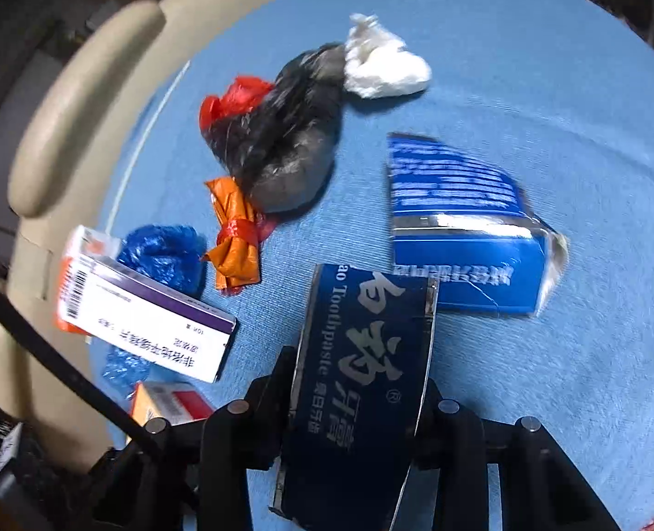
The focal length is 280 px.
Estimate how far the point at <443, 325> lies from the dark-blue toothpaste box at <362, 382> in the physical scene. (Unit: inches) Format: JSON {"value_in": 2.8}
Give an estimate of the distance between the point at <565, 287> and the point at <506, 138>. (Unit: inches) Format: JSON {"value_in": 3.8}
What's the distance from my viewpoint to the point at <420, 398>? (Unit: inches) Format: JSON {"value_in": 3.0}
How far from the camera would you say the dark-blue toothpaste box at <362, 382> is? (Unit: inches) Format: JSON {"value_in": 3.2}
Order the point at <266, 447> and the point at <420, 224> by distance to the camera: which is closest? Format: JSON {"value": "point at <266, 447>"}
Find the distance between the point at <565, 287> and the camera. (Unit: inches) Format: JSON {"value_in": 4.2}
